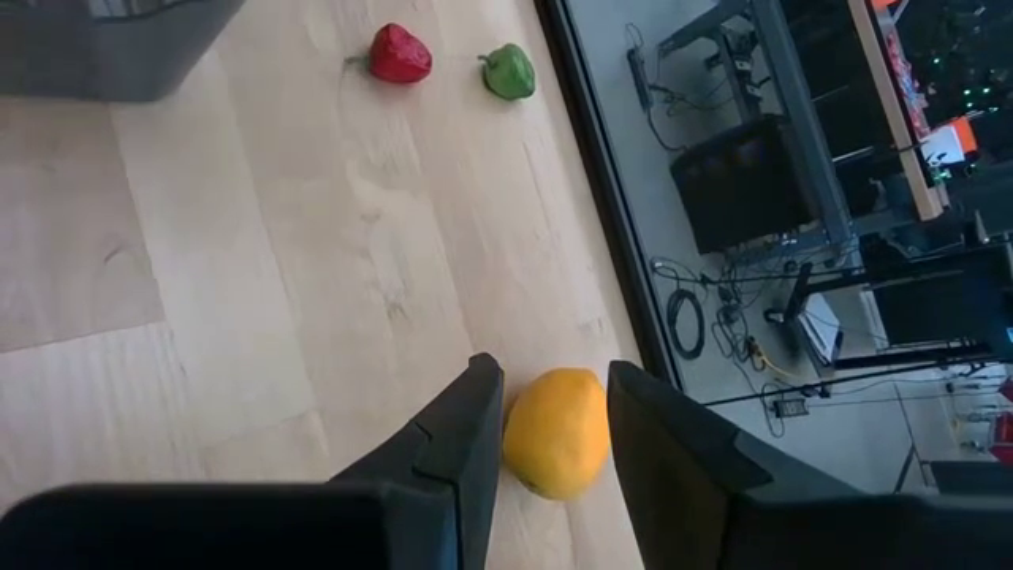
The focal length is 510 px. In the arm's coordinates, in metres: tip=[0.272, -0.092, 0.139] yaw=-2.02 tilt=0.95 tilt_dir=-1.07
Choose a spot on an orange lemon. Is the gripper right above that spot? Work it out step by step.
Orange lemon: pixel (554, 431)
Spot straight below the gripper: (310, 425)
Offset right in the image: about 0.114 m
Offset up in the image: about 0.003 m
Image right, in the arm's axes = (cos(yaw), sin(yaw)) = (cos(-2.02), sin(-2.02)) = (-0.434, -0.901)
Image up, in the arm's axes = (-sin(yaw), cos(yaw)) = (0.901, -0.434)
Move = offset right * image right + offset up * image up = 0.114 * (-0.434, -0.901) + 0.003 * (0.901, -0.434) = (-0.047, -0.104) m
Target = tip + move = (0.272, -0.092) + (-0.047, -0.104) = (0.225, -0.196) m
Length of the move = sqrt((-0.047)^2 + (-0.104)^2) = 0.114 m
Lined up (within 0.02 m)? 0.114 >= 0.02, so no
